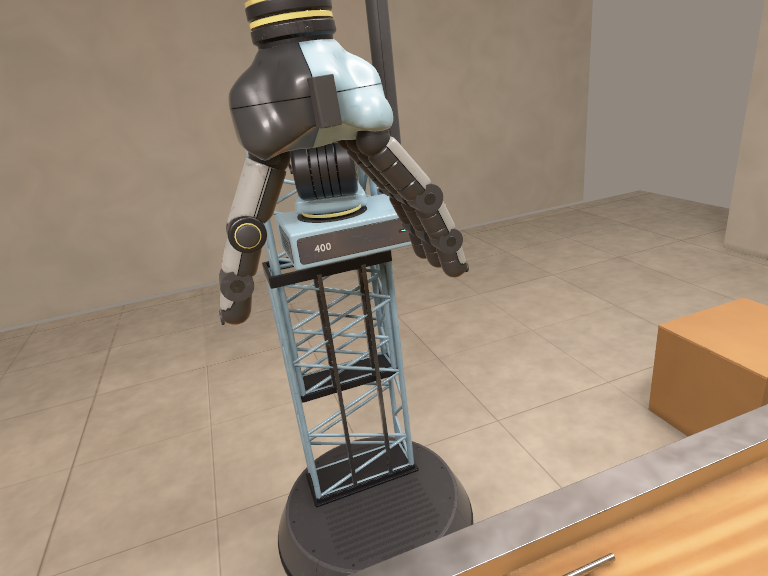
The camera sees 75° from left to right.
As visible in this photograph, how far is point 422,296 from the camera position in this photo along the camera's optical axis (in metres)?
3.587

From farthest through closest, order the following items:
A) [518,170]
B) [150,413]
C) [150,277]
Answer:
1. [518,170]
2. [150,277]
3. [150,413]

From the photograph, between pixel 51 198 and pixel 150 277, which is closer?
pixel 51 198

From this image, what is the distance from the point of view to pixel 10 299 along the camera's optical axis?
385.4 centimetres

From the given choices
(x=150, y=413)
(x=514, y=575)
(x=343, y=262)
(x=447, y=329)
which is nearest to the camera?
(x=514, y=575)

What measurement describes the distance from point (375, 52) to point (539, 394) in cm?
180.7

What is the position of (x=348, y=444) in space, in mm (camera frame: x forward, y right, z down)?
(1497, -107, 470)

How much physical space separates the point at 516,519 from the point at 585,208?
16.273 feet

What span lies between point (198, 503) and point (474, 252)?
9.852 ft

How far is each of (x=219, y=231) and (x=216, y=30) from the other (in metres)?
1.536

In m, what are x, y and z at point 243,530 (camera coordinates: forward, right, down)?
(1.852, -0.522, 0.901)

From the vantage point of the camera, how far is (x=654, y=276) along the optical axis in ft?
11.380

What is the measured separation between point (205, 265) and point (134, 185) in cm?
83.2

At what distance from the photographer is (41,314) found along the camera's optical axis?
396.5 cm

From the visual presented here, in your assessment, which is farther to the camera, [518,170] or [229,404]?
[518,170]

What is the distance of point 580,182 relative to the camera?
5.336 m

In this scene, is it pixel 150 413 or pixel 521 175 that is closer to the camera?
pixel 150 413

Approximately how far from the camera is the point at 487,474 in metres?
1.972

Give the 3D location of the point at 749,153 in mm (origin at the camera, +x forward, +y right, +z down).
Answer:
(3465, 2543, -936)

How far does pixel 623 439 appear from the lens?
206.6 centimetres

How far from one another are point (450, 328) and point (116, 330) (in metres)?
2.421

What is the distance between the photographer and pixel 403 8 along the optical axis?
412.5cm

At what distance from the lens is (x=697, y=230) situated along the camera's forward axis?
4.200m
